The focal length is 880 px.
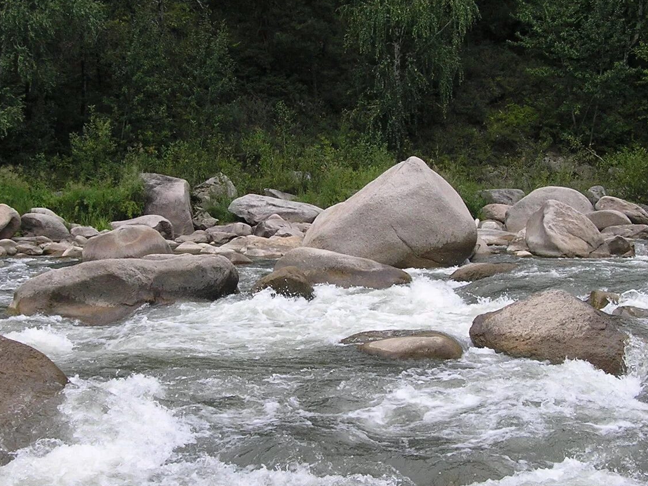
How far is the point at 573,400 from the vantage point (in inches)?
246

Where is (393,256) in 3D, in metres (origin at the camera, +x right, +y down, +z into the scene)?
(0.97, 0.19, 12.23)

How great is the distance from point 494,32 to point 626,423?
28261 millimetres

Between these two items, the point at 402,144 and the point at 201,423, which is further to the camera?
the point at 402,144

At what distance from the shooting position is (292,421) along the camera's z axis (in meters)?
5.88

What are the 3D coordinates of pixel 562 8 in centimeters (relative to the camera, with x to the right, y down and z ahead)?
(766, -753, 2833)

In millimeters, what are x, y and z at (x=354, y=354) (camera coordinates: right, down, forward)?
(267, 966, 7642)

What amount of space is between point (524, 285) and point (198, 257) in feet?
12.9

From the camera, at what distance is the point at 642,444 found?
5.45 m

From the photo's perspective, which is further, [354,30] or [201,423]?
[354,30]

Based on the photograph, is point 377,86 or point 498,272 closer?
point 498,272

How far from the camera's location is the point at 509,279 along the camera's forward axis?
11026 millimetres

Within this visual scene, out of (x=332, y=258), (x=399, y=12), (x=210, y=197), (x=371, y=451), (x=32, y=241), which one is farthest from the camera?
(x=399, y=12)

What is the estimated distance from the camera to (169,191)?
19.3 meters

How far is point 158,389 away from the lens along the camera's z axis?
6.58m

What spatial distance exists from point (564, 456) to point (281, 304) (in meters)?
4.85

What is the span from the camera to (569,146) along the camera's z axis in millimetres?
27415

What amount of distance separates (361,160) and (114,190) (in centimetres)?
678

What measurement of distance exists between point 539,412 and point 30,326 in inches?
203

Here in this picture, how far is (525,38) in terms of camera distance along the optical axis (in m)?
29.0

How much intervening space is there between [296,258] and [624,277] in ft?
13.8

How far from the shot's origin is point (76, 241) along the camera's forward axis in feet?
54.0

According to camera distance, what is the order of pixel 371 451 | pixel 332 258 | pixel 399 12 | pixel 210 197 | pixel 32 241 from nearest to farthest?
pixel 371 451 → pixel 332 258 → pixel 32 241 → pixel 210 197 → pixel 399 12
